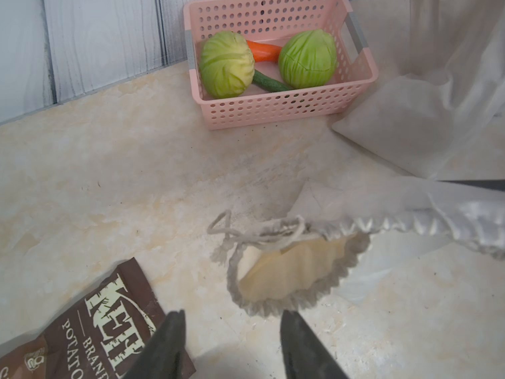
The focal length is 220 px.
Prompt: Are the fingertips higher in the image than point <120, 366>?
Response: yes

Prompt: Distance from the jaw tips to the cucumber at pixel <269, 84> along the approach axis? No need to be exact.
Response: around 38 cm

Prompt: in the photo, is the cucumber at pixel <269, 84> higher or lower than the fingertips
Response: higher

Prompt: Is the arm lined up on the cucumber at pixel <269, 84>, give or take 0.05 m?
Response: no

